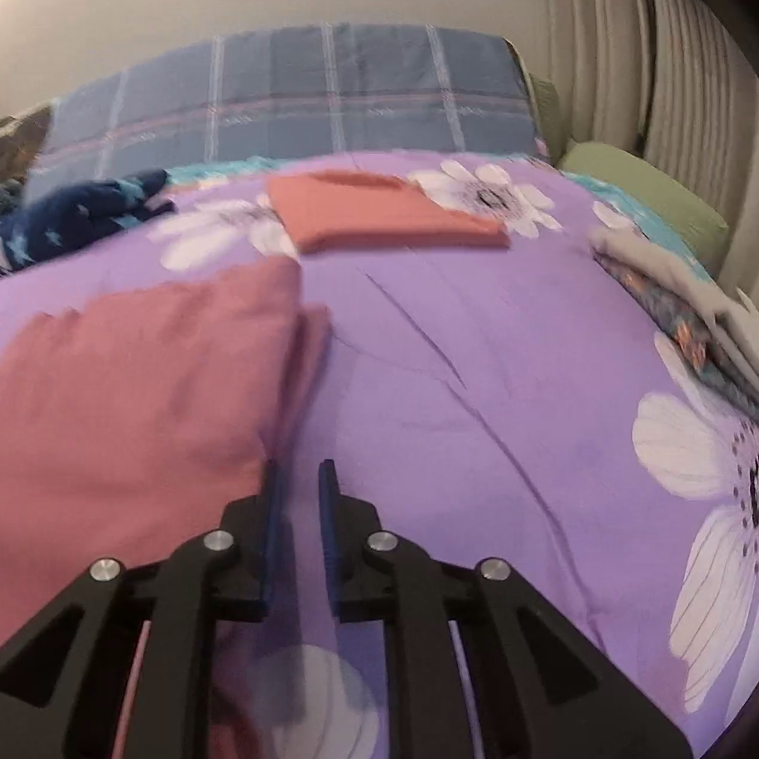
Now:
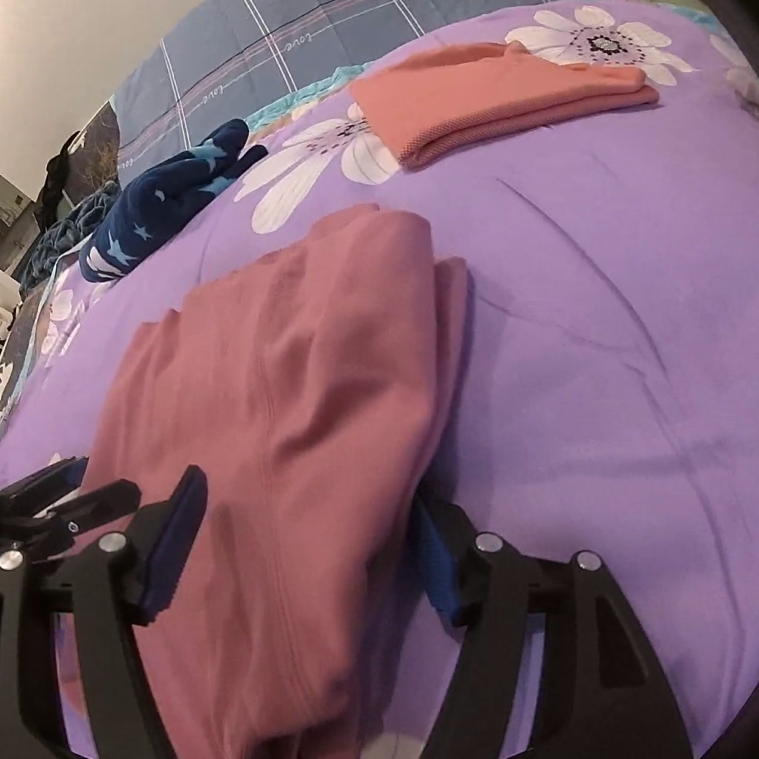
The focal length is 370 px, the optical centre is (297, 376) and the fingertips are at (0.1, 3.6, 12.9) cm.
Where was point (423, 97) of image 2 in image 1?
[325, 206]
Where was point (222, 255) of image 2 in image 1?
[128, 276]
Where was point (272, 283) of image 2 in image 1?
[184, 300]
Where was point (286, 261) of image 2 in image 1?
[194, 290]
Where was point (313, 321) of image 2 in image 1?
[207, 337]
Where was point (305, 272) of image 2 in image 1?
[214, 298]
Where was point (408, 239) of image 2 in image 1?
[296, 282]
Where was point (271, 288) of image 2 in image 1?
[182, 304]
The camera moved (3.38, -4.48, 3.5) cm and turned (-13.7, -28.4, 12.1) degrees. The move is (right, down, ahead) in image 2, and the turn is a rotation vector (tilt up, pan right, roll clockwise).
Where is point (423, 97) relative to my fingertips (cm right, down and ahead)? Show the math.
Match in image 1: (325, 206)
Lens distortion: too large to triangulate
Depth ≈ 19.3 cm
Right of the camera ≈ 8.9 cm
Down from the camera ≈ -19.6 cm
From the fingertips = (right, down, depth) - fingertips = (8.9, -19.6, 19.3) - (0.1, 3.6, 12.9) = (8.8, -23.2, 6.4) cm
If I closed now, would that point be between the fingertips? no
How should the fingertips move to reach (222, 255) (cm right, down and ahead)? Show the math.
Match in image 1: (128, 276)
Lens distortion: too large to triangulate
Depth ≈ 25.2 cm
Right of the camera ≈ -5.4 cm
Down from the camera ≈ -8.7 cm
From the fingertips = (right, down, depth) - fingertips = (-5.4, -8.7, 25.2) - (0.1, 3.6, 12.9) = (-5.5, -12.3, 12.3) cm
If I closed now, would that point be between the fingertips? no
